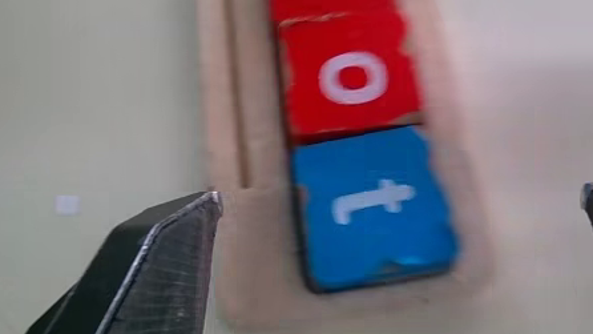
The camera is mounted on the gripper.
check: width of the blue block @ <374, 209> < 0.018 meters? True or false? False
